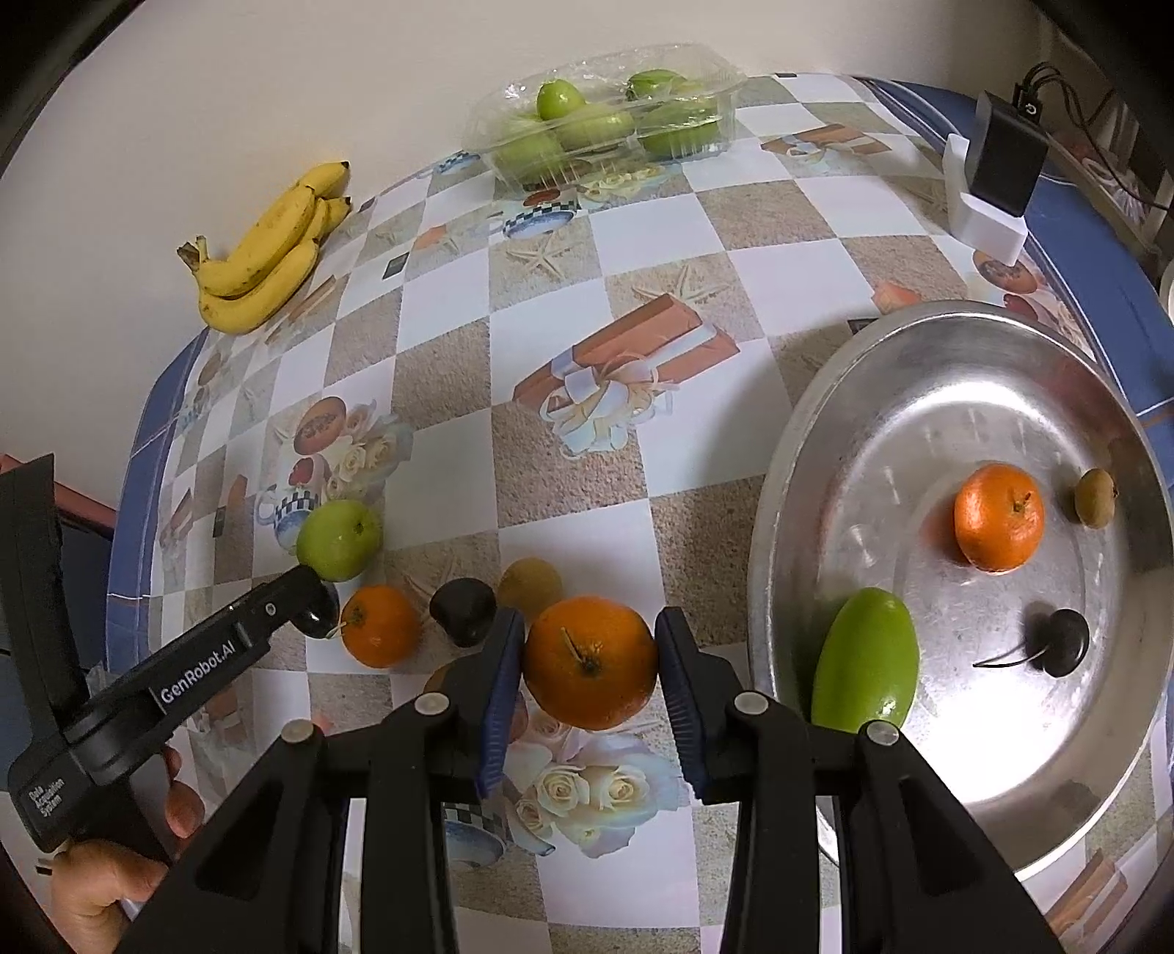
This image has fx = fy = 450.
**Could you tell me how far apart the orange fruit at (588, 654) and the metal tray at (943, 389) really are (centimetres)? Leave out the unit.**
17.6

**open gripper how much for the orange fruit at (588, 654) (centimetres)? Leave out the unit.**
3.4

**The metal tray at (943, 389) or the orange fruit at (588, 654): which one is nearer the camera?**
orange fruit

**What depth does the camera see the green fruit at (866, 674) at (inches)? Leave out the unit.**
4.2

